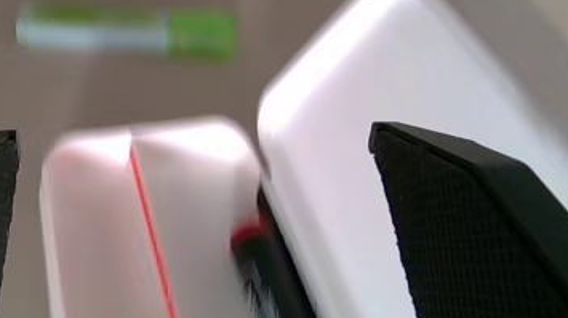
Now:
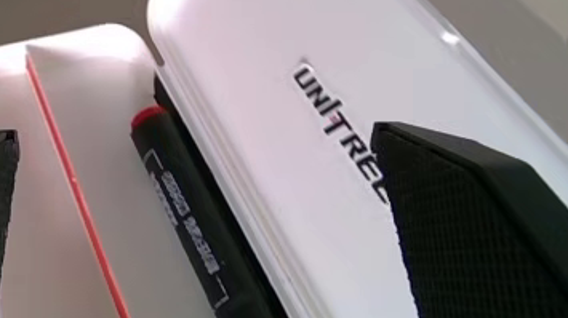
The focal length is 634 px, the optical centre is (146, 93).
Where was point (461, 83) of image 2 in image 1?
out of view
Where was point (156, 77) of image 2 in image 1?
[260, 185]
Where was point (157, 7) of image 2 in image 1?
[269, 110]
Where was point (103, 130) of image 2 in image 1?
[201, 236]
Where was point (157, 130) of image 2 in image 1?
[260, 247]
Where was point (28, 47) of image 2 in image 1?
[133, 134]
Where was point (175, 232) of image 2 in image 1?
out of view
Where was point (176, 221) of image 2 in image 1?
out of view
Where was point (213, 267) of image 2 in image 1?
out of view
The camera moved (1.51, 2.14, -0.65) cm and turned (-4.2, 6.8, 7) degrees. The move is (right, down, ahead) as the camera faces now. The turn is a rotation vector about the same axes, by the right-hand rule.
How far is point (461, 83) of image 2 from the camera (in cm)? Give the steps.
In image 1: out of view, so can't triangulate
Depth by eye ≈ 17.1 cm
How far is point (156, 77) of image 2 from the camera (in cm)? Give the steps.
In image 1: (260, 185)
Lens distortion: small
Corrected for the turn = (260, 185) rotated by (4.2, -6.8, -7) degrees = (190, 127)
Shift in y = 127 - 77 = 50 px
Pixels from centre = 127 - 93 = 34 px
Depth = (focal length * move down - pixels from centre * move ahead) / shift = (634 * 2.14 - 34 * (-0.65)) / 50 = (1356.76 - (-22.1)) / 50 = 1378.86 / 50 = 27.6 cm
